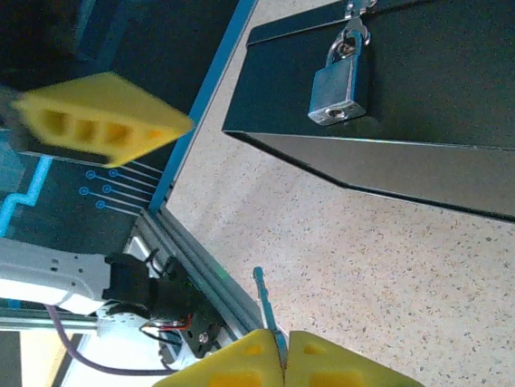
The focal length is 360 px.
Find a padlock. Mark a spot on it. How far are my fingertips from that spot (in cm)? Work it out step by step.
Where the fingertips would meet: pixel (285, 350), depth ≈ 9.3 cm
Padlock: pixel (339, 83), depth ≈ 17.7 cm
Ahead = object depth − fingertip depth = 17.7 − 9.3 = 8.4 cm
Right of the fingertips ≈ 2.9 cm
Down from the fingertips ≈ -10.2 cm
Distance = √(ahead² + right² + down²) = √(8.4² + 2.9² + (-10.2)²) = 13.5 cm
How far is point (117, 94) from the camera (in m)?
0.16
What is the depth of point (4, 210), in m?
0.65
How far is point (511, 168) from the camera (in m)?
0.15
